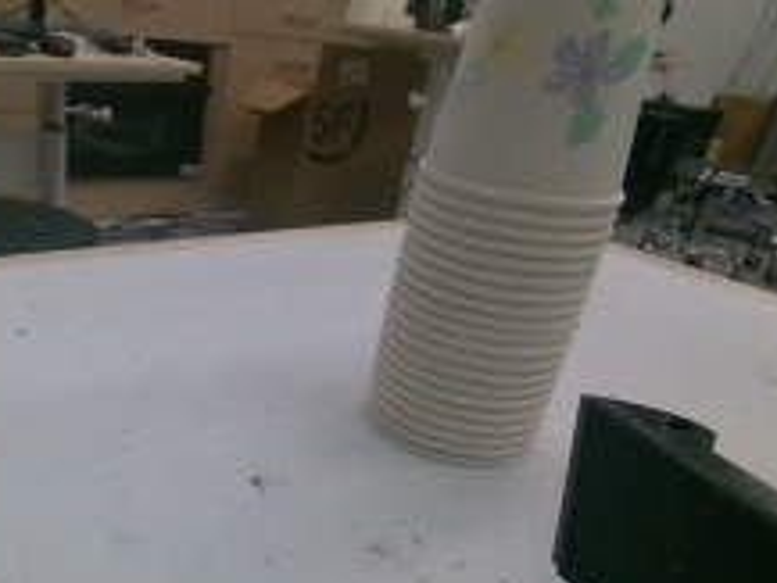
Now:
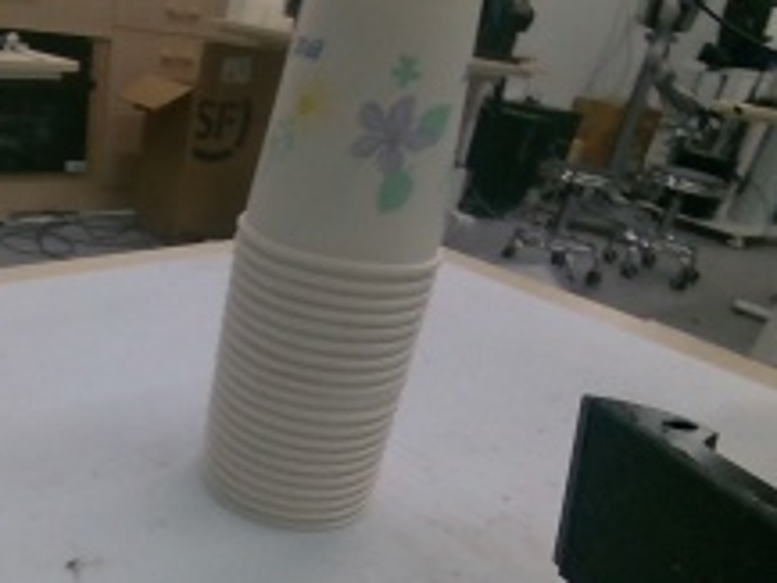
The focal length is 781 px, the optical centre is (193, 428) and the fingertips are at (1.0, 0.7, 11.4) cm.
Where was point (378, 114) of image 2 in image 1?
[574, 49]
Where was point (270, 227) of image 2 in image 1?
[454, 166]
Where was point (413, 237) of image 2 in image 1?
[601, 172]
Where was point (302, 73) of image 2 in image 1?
[498, 13]
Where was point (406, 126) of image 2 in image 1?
[601, 60]
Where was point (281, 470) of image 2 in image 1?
[452, 405]
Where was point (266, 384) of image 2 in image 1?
[442, 319]
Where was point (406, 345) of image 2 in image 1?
[583, 283]
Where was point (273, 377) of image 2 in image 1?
[449, 312]
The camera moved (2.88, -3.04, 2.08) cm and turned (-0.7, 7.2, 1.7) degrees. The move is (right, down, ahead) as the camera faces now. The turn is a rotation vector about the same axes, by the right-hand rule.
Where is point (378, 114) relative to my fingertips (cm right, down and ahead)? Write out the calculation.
Same point in image 1: (574, 49)
Lens distortion: small
Corrected for the turn = (574, 49) rotated by (0.7, -7.2, -1.7) degrees = (450, 47)
Parallax in x = 450 - 378 = 72 px
Pixels from centre = 450 - 193 = 257 px
Depth = (focal length * move right - pixels from centre * move ahead) / parallax = (781 * 2.88 - 257 * 2.08) / 72 = (2249.28 - 534.56) / 72 = 1714.72 / 72 = 23.8 cm
Right of the camera = (x - centre x) * depth / focal length = (378 - 193) * 23.8 / 781 = 5.6 cm
Down from the camera = (y - centre y) * depth / focal length = (114 - 428) * 23.8 / 781 = -9.6 cm
Offset = (right, down, depth) - fingertips = (5.6, -9.6, 23.8) - (1.0, 0.7, 11.4) = (4.6, -10.3, 12.4) cm
Is that point where the fingertips would close? no
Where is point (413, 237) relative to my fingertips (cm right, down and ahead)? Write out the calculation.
Same point in image 1: (601, 172)
Lens distortion: small
Corrected for the turn = (601, 172) rotated by (0.7, -7.2, -1.7) degrees = (477, 166)
Parallax in y = 166 - 237 = -71 px
Pixels from centre = 166 - 428 = -262 px
Depth = (focal length * move down - pixels from centre * move ahead) / parallax = (781 * (-3.04) - (-262) * 2.08) / (-71) = (-2374.24 - (-544.96)) / (-71) = -1829.28 / (-71) = 25.8 cm
Right of the camera = (x - centre x) * depth / focal length = (413 - 193) * 25.8 / 781 = 7.3 cm
Down from the camera = (y - centre y) * depth / focal length = (237 - 428) * 25.8 / 781 = -6.3 cm
Offset = (right, down, depth) - fingertips = (7.3, -6.3, 25.8) - (1.0, 0.7, 11.4) = (6.3, -7.0, 14.4) cm
Is that point where the fingertips would close? no
